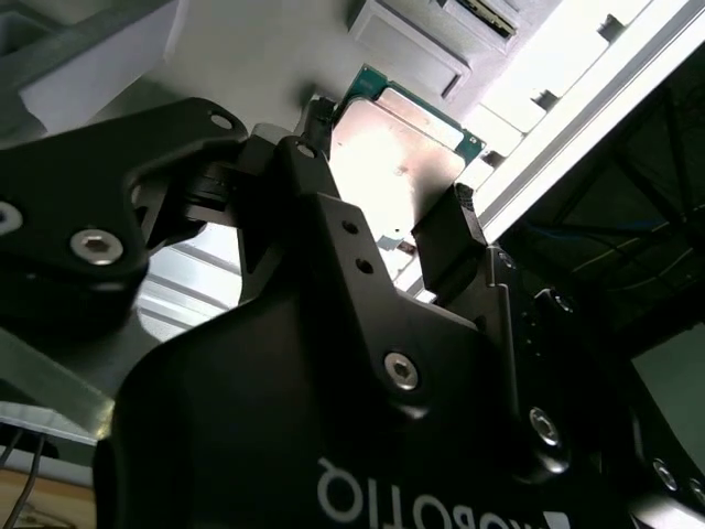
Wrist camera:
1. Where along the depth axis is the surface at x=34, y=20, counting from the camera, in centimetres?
The camera is 19.2 cm from the surface at x=34, y=20.
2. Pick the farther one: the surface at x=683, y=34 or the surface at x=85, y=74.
I'd go with the surface at x=683, y=34.
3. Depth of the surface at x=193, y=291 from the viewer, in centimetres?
Approximately 32.8 cm.
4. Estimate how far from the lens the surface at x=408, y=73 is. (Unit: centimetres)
20.6 cm from the camera.
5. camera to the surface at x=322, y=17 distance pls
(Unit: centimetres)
Looks like 19.6 cm.
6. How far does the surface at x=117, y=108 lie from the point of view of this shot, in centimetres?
I'd say 22.8 cm.
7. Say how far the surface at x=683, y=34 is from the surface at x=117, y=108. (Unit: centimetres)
They're about 28.2 cm apart.
